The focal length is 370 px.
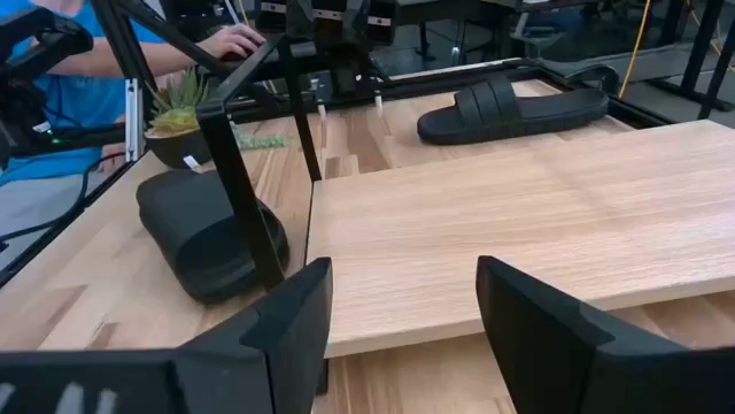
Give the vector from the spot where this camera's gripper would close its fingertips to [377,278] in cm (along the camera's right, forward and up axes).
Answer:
(-0.9, 13.8, -2.9)

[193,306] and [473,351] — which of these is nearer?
[473,351]

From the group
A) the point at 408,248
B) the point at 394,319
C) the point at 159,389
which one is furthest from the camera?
the point at 408,248

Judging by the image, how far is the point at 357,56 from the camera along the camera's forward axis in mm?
683

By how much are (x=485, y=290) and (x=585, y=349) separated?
0.040 meters

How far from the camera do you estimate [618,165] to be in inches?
13.01

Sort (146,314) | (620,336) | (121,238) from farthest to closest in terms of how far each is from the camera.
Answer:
(121,238) > (146,314) > (620,336)

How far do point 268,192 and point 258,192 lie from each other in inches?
0.49

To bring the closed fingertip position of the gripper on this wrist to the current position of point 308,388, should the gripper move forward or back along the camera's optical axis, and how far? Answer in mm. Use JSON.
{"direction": "back", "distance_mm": 29}

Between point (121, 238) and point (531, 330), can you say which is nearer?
point (531, 330)

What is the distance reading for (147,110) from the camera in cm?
67.3

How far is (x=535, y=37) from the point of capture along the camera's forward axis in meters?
3.459

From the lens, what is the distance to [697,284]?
212 mm

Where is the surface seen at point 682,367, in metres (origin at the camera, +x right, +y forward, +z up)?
(0.037, 0.044, -0.019)

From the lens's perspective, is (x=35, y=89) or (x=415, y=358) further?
(x=35, y=89)

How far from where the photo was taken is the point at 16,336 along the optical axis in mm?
306

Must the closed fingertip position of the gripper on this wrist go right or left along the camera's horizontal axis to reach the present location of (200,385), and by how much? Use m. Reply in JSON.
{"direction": "left", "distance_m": 0.029}

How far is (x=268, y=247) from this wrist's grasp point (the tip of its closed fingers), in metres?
0.082

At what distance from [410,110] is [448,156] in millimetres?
201

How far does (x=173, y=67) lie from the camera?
0.687 m

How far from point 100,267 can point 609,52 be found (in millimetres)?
4341

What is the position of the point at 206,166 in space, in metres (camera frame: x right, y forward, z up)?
(-0.254, 0.558, 0.062)

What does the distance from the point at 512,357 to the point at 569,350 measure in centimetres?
2.2

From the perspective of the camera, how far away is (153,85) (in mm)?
674

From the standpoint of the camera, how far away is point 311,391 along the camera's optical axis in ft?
0.270

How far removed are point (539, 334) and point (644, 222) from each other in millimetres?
244

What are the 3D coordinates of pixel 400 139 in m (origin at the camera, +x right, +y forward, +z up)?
(0.037, 0.558, 0.101)
